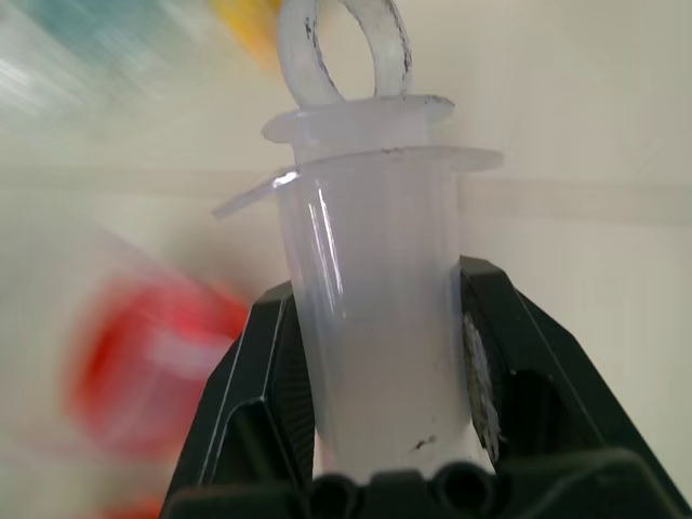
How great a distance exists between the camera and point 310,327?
0.262 feet

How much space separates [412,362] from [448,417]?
0.047 ft

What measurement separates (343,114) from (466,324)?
45 millimetres

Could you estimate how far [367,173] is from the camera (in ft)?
0.24

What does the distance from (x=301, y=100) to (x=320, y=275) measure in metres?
0.03

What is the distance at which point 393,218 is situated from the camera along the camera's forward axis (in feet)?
0.24

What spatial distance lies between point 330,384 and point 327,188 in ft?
0.12

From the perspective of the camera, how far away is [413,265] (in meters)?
0.08

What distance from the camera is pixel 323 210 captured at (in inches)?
2.94

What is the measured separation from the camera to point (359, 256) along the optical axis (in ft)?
0.24

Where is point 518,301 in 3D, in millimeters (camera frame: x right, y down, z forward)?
(30, 7, 71)

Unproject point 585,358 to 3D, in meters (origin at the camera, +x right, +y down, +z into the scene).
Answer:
(0.037, 0.015, 0.063)

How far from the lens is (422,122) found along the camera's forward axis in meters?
0.08

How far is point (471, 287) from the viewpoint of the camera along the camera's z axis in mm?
76

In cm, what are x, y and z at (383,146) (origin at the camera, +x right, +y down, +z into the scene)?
(0.8, -2.0, 7.5)

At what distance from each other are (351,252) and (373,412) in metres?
0.03

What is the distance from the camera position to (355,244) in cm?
7.4

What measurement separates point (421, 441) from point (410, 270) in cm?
3.3
